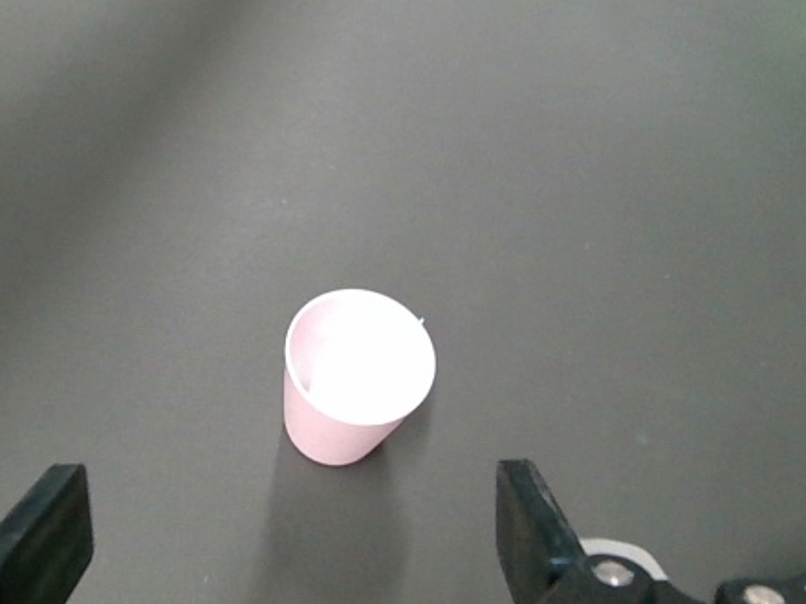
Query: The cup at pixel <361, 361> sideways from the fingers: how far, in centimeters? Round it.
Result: I need to move sideways to line up with the cup at pixel <361, 361>, and the move is 2 cm to the right.
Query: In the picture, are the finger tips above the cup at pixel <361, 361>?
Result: No.
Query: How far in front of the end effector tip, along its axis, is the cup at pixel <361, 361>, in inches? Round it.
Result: The approach depth from the fingertips to the cup at pixel <361, 361> is about 9 in.
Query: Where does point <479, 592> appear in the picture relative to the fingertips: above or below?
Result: In the picture, point <479, 592> is below the fingertips.
